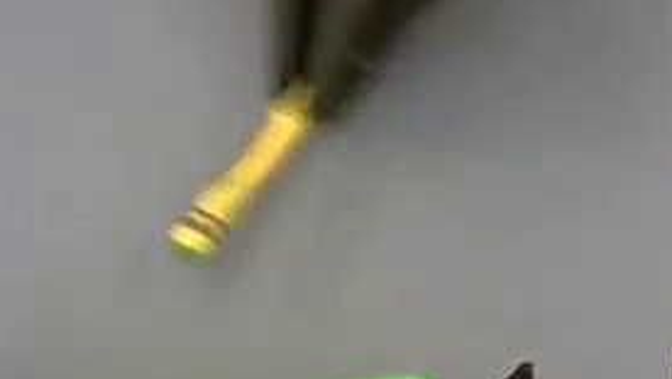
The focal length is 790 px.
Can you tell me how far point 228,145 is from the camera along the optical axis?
0.263m

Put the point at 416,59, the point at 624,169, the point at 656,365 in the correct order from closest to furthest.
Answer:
the point at 656,365
the point at 624,169
the point at 416,59

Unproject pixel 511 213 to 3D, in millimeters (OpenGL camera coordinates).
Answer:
(54, -7, -240)

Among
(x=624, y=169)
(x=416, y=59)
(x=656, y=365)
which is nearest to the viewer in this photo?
(x=656, y=365)

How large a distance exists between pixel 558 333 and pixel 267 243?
0.092 meters

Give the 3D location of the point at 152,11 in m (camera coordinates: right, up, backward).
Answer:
(-0.058, 0.058, -0.284)

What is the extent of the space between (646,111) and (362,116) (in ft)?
0.300

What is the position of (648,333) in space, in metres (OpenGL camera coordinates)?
(0.092, -0.043, -0.220)

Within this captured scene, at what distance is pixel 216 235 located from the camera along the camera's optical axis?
9.68 inches

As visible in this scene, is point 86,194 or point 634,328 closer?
point 634,328

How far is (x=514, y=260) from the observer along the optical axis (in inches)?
9.24

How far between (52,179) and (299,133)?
0.077m

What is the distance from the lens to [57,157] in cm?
27.0

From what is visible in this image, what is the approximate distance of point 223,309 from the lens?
0.802ft

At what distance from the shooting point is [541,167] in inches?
9.59

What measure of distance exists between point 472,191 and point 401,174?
2.3 cm

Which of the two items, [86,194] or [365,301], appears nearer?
[365,301]

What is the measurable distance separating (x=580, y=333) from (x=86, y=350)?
14.4cm

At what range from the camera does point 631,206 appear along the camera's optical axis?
234 millimetres

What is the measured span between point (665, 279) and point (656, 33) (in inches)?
3.36

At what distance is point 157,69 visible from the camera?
0.276 metres

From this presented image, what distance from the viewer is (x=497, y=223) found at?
240 millimetres
